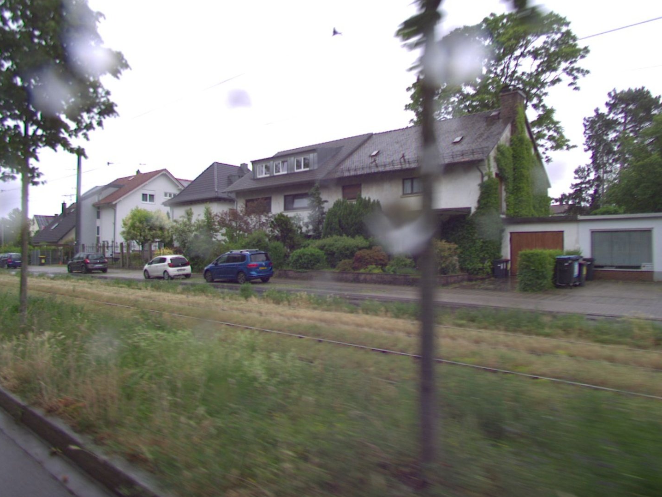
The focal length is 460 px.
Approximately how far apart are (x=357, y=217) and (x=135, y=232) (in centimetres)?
2402

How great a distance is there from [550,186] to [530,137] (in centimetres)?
492

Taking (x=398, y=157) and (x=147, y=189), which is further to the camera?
(x=147, y=189)

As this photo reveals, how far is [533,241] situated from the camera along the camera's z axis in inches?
962

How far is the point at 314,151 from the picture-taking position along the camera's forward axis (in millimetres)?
32916

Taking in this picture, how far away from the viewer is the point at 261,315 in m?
11.9

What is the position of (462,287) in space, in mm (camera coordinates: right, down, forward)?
(5905, 1719, 20816)

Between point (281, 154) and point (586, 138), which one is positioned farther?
point (586, 138)

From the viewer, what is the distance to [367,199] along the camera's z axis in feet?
96.1

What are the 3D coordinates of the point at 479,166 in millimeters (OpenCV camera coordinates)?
(7871, -4249, 24534)

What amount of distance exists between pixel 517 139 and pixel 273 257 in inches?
629

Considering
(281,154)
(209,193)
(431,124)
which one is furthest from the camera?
(209,193)

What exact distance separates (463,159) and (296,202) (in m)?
15.0

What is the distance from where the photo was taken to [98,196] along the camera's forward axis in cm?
5313

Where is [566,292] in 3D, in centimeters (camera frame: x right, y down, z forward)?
(926, 165, 1829)

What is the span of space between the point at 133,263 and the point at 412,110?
46.7 meters

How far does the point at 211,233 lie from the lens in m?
33.0

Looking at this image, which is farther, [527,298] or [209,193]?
[209,193]

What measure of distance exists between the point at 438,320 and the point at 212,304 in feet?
23.4

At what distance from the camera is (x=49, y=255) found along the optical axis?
58.0 m

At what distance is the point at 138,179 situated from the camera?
5741cm

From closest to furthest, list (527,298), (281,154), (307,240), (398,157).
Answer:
(527,298)
(398,157)
(307,240)
(281,154)

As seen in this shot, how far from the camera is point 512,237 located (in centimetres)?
2509
